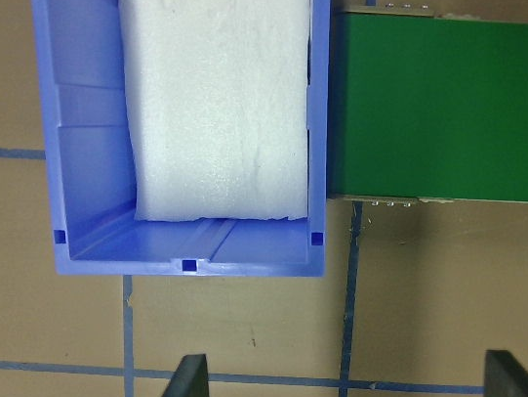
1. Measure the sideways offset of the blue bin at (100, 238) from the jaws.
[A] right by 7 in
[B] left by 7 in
[B]
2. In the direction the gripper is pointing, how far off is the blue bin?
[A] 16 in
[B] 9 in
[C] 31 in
[B]
